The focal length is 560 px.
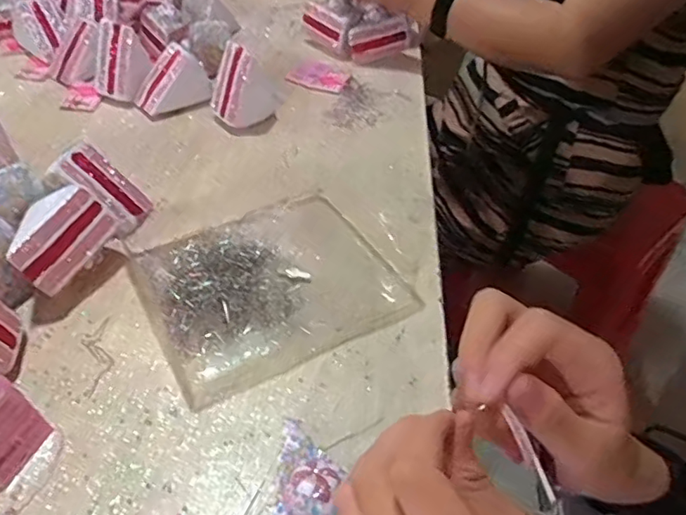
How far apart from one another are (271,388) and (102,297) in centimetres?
16.9

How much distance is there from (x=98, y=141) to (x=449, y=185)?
52.6 cm

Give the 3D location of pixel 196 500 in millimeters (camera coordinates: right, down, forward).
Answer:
(-92, 153, 349)

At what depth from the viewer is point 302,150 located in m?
0.633

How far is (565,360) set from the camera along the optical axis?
0.835 ft

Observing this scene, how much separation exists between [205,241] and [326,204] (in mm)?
127

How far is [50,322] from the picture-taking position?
44.1cm

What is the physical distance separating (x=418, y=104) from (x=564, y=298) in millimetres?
715

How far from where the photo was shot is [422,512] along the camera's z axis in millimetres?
199

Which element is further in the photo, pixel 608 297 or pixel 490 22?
pixel 608 297

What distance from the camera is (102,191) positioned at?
20.02 inches

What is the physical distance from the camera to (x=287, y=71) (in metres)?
0.767

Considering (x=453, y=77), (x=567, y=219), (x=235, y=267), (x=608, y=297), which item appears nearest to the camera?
(x=235, y=267)

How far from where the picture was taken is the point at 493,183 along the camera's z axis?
2.838 ft

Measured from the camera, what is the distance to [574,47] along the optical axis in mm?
705

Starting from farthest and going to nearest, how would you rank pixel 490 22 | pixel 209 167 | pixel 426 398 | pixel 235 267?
pixel 490 22 → pixel 209 167 → pixel 235 267 → pixel 426 398

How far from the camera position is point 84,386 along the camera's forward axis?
401mm

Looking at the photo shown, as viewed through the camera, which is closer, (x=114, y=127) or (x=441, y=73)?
(x=114, y=127)

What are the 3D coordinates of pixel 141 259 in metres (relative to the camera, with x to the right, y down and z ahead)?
(-0.179, 0.002, 0.491)

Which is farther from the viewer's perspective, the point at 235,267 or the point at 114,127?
the point at 114,127

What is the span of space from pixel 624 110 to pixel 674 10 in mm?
140

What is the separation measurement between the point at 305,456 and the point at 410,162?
0.395 meters

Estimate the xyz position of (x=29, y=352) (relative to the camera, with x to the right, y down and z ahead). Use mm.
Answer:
(-240, 73, 419)
